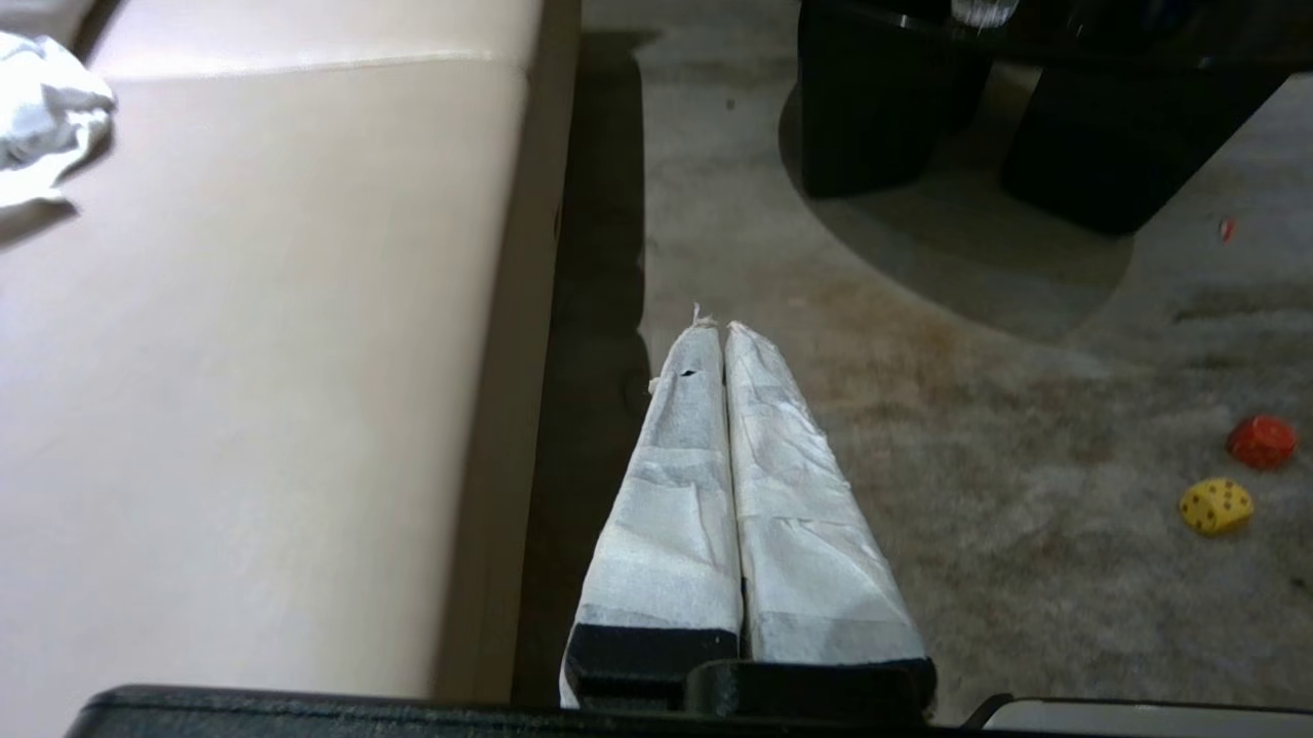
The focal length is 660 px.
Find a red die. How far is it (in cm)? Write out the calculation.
Position in the image: (1260, 441)
Edge pixels: (1249, 467), (1275, 416)
Span in the image = sqrt((1275 - 1249)**2 + (467 - 416)**2) = 57 px
Actual span ~ 7.1 cm
Depth = focal length * actual span / span in the image = 660 * 7.1 / 57 = 82.2 cm
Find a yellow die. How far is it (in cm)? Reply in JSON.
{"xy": [1215, 505], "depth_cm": 76.7}
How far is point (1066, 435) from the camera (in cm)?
88.1
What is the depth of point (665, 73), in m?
1.516
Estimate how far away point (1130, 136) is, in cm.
100.5
